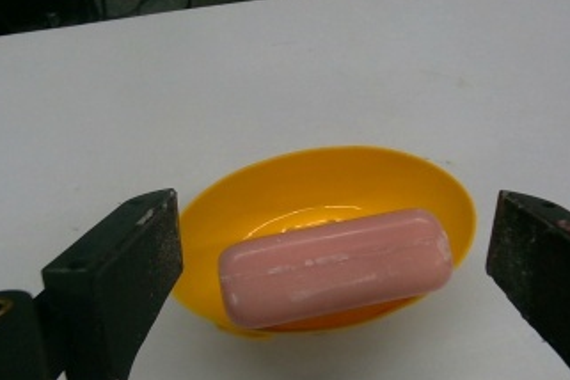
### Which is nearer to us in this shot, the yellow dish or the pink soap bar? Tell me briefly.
The pink soap bar is in front.

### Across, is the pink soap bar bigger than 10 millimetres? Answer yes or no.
Yes.

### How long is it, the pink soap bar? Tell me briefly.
Roughly 74 millimetres.

